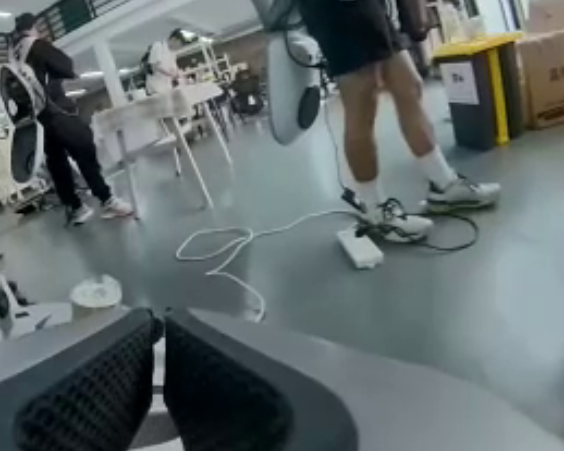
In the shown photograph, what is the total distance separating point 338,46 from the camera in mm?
946

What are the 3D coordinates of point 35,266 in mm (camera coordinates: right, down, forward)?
(-1405, 320, 1607)

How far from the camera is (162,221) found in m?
1.944

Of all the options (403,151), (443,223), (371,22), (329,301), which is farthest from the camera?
(403,151)

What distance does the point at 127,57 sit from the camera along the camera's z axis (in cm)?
577.5

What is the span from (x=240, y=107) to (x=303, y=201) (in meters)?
4.467

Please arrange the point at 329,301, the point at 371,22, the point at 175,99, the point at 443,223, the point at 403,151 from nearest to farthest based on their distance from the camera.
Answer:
the point at 371,22
the point at 329,301
the point at 443,223
the point at 175,99
the point at 403,151

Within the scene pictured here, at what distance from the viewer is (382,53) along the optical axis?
93.8 centimetres

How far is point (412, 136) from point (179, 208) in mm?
1461

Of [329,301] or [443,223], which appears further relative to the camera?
[443,223]

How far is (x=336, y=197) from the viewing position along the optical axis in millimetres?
1760

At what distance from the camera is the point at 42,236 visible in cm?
207.7

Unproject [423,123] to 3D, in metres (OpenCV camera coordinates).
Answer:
(0.530, -0.344, 1.208)

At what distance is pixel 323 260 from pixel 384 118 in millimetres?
2147

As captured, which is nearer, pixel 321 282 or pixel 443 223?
pixel 321 282

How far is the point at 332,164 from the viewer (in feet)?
7.462

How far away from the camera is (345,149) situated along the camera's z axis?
3.926 feet

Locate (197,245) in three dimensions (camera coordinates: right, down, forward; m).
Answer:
(-0.394, 0.102, 1.565)

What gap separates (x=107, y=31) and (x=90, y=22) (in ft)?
1.500

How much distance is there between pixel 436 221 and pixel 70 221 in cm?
241.5

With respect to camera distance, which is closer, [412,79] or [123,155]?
[412,79]

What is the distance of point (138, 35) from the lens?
5.394 metres

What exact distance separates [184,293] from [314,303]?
478 millimetres
